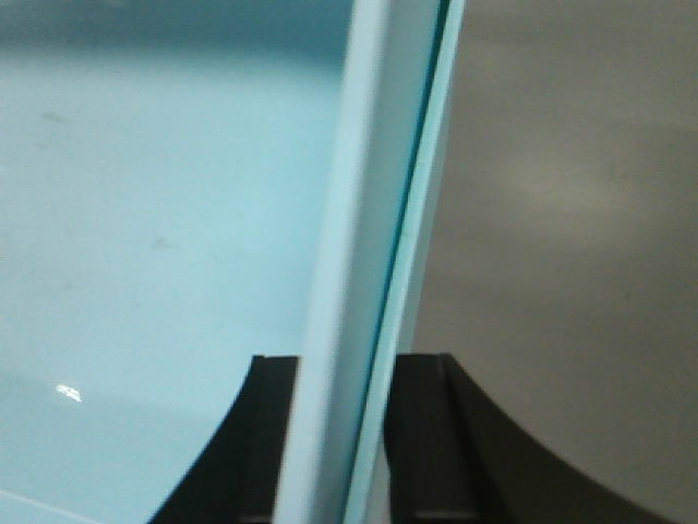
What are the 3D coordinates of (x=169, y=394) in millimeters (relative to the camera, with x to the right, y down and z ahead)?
(-66, 56, 200)

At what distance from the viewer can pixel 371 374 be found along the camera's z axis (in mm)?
101

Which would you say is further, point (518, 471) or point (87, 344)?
point (87, 344)

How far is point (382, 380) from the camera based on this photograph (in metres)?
0.099

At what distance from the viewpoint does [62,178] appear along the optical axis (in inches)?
8.14

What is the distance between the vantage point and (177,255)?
0.193m

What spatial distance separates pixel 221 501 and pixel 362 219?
0.045 meters

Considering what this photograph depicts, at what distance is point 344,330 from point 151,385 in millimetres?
144

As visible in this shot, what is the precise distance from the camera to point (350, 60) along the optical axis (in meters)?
0.080

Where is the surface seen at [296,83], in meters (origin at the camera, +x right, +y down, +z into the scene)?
(-0.018, -0.057, 0.192)

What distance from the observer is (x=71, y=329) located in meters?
0.207

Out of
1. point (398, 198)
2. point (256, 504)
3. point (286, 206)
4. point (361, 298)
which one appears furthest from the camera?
point (286, 206)

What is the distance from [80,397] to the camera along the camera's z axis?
8.16 inches

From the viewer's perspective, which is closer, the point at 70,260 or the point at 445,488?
the point at 445,488

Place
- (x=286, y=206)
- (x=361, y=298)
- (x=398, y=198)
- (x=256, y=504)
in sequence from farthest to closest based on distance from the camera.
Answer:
(x=286, y=206) → (x=398, y=198) → (x=361, y=298) → (x=256, y=504)

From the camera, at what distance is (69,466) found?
203mm

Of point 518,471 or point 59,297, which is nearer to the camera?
point 518,471

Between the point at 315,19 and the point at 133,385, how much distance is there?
0.491 feet

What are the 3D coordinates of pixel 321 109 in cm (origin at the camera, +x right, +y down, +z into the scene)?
(-1.0, -4.8, 19.3)

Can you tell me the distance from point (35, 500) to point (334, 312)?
18.8 cm

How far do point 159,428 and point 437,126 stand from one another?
0.152m

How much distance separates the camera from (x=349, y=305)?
0.086m
